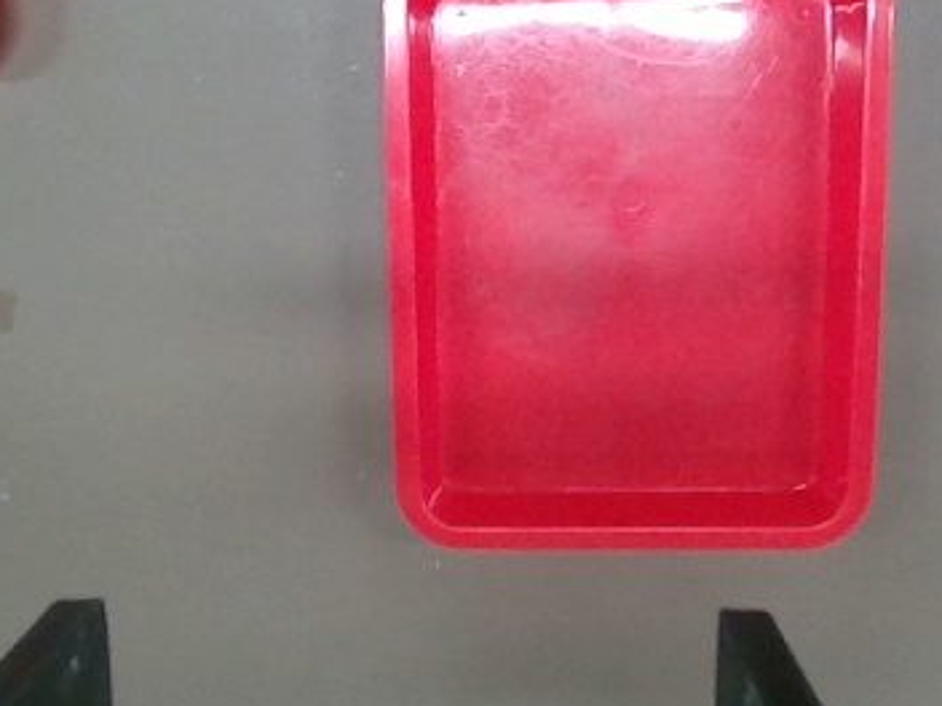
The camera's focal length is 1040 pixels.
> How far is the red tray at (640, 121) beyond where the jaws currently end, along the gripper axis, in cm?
41.6 cm
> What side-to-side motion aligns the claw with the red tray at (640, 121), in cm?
9.7 cm to the right
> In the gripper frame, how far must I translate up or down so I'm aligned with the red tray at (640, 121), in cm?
8.4 cm up
